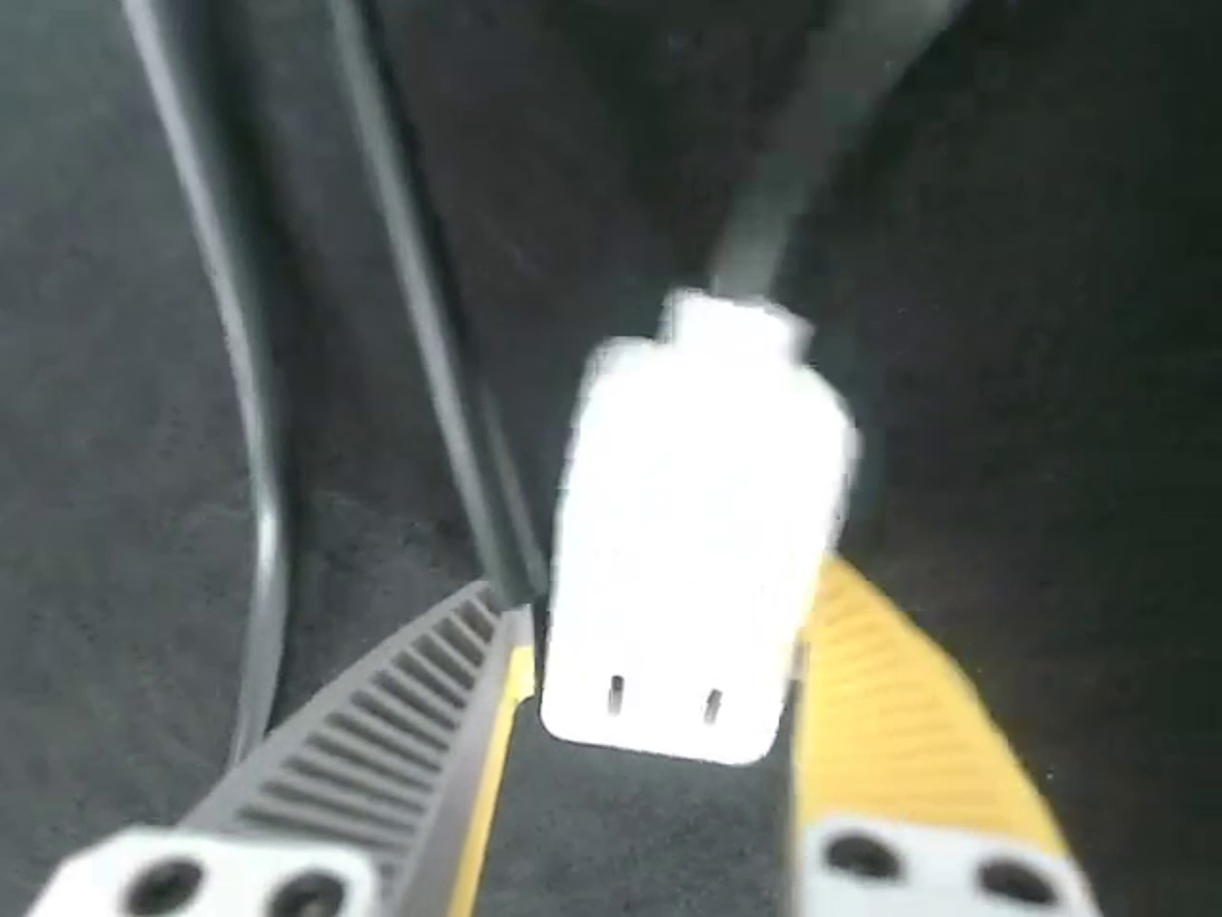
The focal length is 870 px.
Looking at the picture, what's the actual width of the white plug (centimeters)? A rough figure will do.
Answer: ~3 cm
what length is the white plug
(in centimeters) A rough figure will do.
Answer: ~5 cm
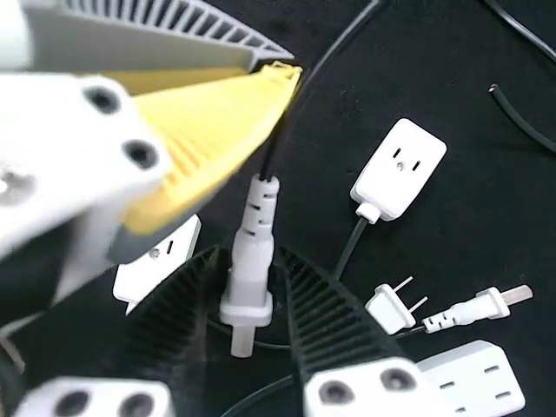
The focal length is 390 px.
Looking at the picture, what's the actual width of the corded socket (centimeters)? A rough figure will do.
Answer: ~3 cm
what length is the corded socket
(in centimeters) A rough figure will do.
Answer: ~6 cm
